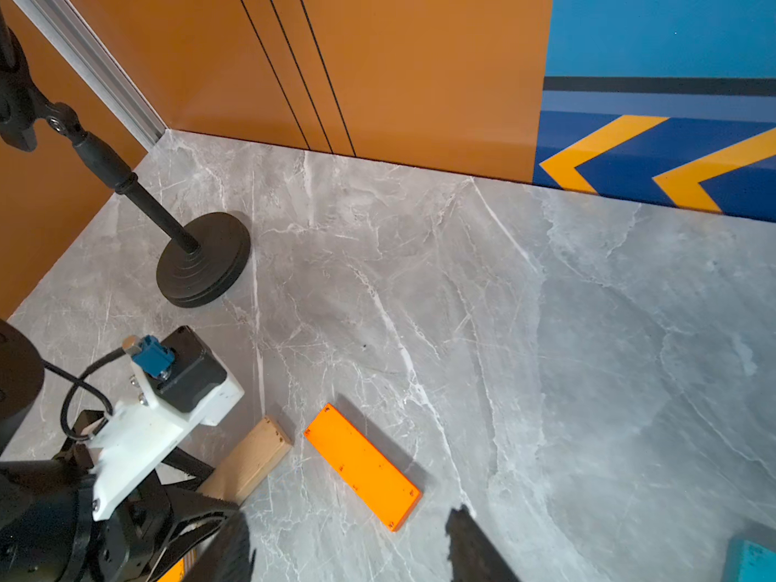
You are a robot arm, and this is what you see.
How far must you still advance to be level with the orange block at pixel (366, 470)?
0.118 metres.

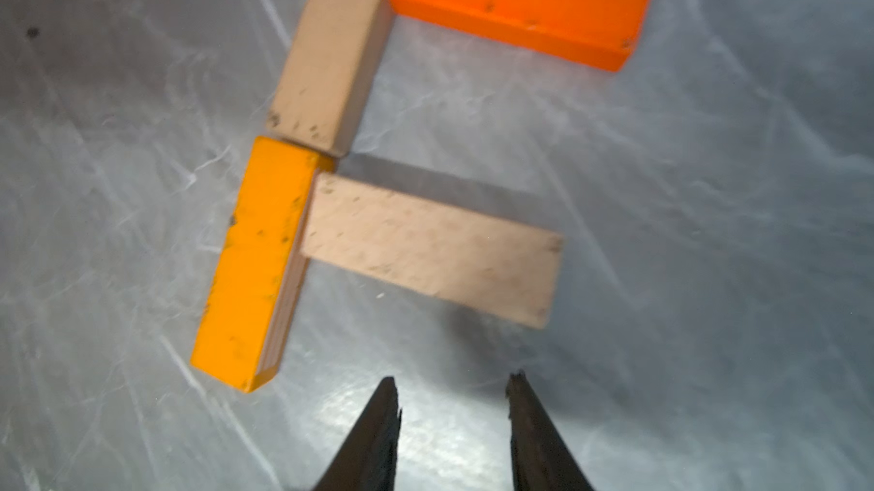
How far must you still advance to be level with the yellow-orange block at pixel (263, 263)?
0.036 metres.

